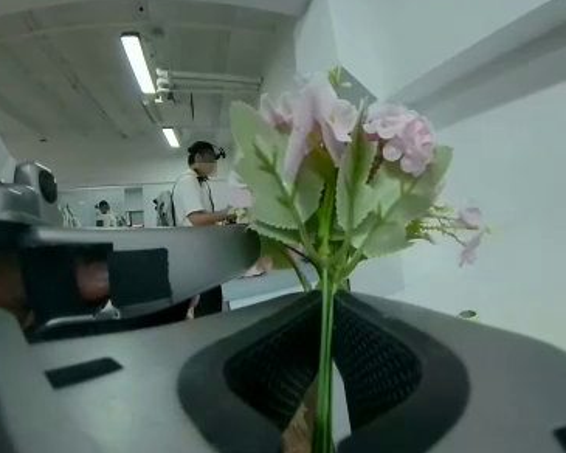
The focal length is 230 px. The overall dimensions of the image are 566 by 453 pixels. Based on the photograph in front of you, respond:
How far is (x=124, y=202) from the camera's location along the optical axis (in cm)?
510.0

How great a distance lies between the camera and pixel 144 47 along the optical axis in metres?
1.968

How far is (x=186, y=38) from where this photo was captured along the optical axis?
208.6 centimetres

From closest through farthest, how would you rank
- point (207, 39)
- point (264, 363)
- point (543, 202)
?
1. point (264, 363)
2. point (543, 202)
3. point (207, 39)

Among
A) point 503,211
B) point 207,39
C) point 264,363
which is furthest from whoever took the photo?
point 207,39

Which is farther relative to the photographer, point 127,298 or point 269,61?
point 269,61

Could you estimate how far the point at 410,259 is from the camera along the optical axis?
0.766m

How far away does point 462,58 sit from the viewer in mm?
430

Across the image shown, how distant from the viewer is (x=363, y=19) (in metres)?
0.726

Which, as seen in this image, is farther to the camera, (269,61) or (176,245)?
(269,61)

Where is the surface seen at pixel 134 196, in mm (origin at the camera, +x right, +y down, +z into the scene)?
(-3450, -575, 5142)

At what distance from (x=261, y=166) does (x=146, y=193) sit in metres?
6.021

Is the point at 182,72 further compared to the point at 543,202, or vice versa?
the point at 182,72

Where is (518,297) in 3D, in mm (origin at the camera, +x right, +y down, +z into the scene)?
(690, 258, 501)

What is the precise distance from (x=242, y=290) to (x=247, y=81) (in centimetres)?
261.5

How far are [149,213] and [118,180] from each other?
3.268 feet

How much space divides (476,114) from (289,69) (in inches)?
66.42

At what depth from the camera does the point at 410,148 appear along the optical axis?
94 mm

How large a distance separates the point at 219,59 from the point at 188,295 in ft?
10.980

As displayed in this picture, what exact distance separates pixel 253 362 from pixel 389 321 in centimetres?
4.9

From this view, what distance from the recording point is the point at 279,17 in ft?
6.125

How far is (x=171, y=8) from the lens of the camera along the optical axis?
1635 mm

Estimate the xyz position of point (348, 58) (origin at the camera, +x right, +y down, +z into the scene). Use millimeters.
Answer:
(225, -624, 706)
